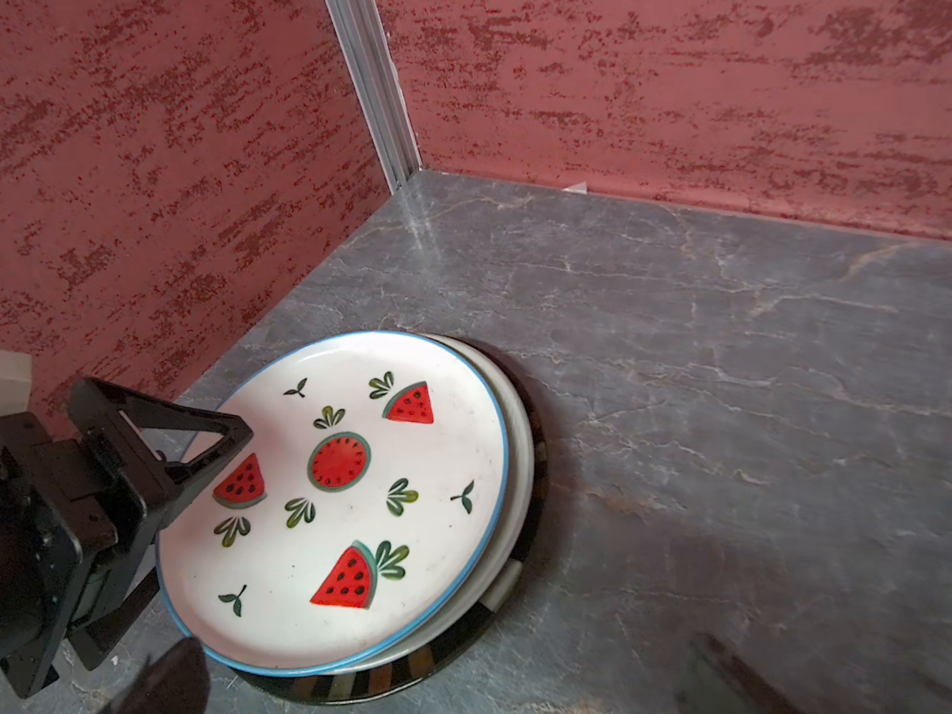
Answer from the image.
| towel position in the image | not in frame |
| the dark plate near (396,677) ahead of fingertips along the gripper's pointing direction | 8 centimeters |
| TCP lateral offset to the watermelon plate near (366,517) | 4 centimeters left |
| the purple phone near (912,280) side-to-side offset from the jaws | not visible |
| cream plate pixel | (522,487) |
